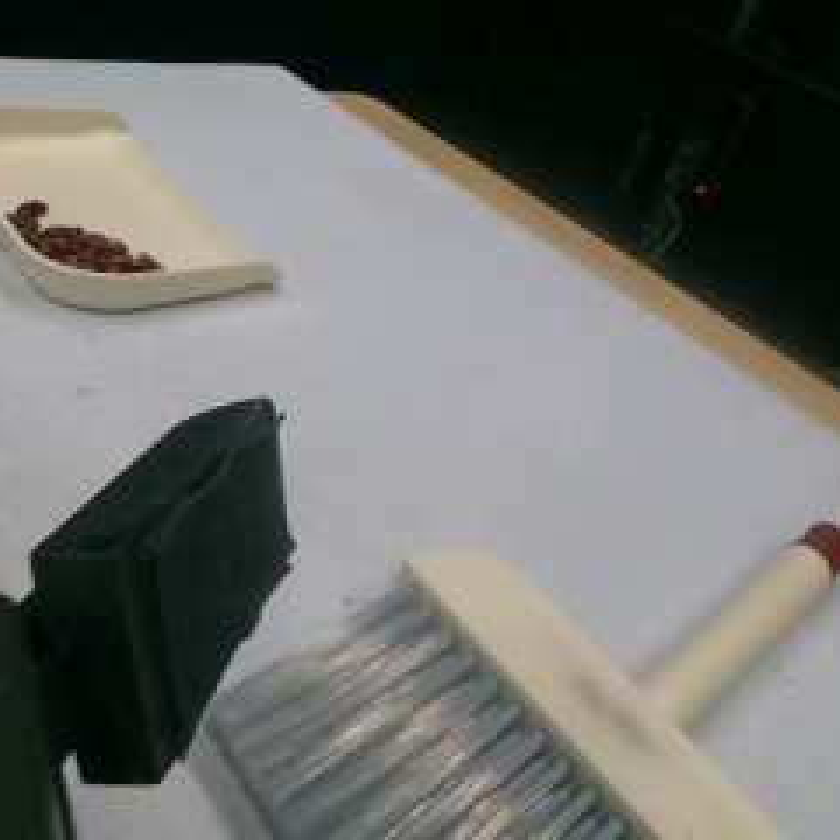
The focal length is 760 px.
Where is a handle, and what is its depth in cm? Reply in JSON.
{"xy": [775, 600], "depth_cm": 27.1}
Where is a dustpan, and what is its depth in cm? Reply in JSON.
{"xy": [54, 155], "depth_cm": 40.6}
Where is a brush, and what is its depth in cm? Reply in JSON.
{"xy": [446, 722], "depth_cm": 20.1}
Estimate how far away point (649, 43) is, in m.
1.446
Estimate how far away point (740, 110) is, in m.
1.890
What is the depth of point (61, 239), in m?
0.339
